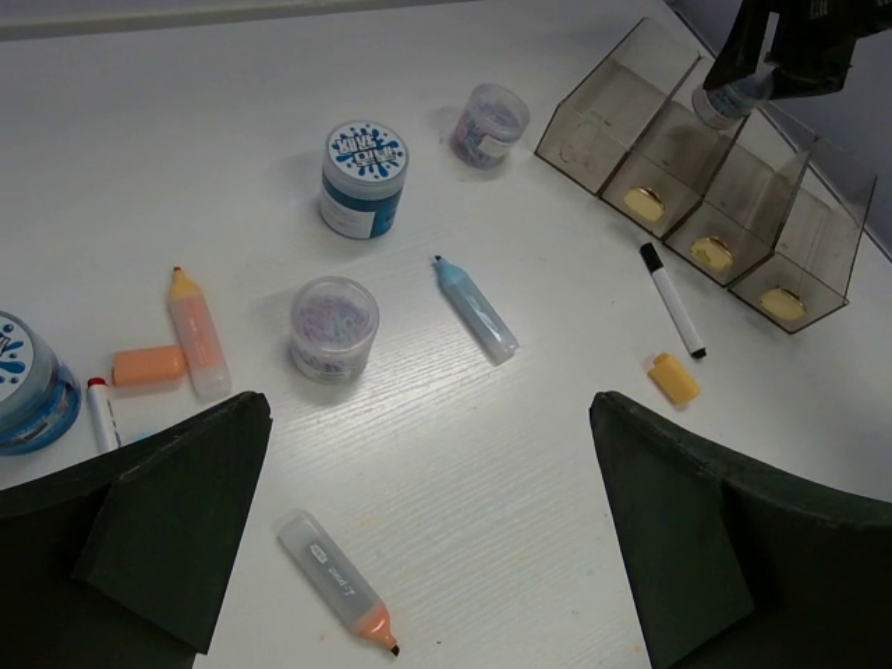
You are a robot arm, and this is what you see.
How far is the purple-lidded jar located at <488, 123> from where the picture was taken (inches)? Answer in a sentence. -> From where the picture was taken, the purple-lidded jar located at <488, 123> is about 19.1 inches away.
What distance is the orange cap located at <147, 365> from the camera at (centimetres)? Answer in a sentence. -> In this image, the depth of the orange cap located at <147, 365> is roughly 34.7 centimetres.
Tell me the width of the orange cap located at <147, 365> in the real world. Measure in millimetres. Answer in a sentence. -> Measured across, the orange cap located at <147, 365> comes to 23 millimetres.
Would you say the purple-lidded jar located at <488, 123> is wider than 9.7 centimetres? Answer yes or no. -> No
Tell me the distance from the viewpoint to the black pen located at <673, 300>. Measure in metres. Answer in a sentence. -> Looking through the camera, the black pen located at <673, 300> is about 0.508 metres away.
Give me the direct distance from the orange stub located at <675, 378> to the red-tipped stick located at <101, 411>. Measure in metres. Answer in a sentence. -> The segment joining the orange stub located at <675, 378> and the red-tipped stick located at <101, 411> has a length of 0.424 metres.
